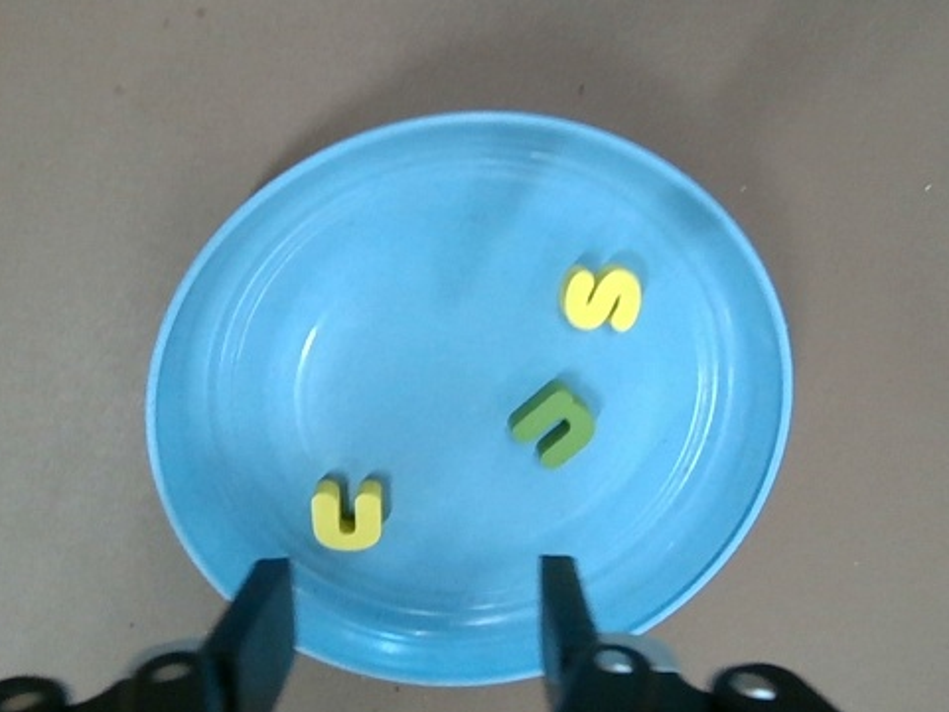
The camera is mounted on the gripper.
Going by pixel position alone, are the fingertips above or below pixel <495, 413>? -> below
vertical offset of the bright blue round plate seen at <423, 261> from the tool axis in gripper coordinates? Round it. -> up by 7cm
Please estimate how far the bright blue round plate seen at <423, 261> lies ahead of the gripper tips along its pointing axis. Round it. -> approximately 8cm
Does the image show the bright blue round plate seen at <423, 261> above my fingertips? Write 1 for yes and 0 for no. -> 1
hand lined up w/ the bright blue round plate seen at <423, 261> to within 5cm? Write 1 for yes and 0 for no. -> 0
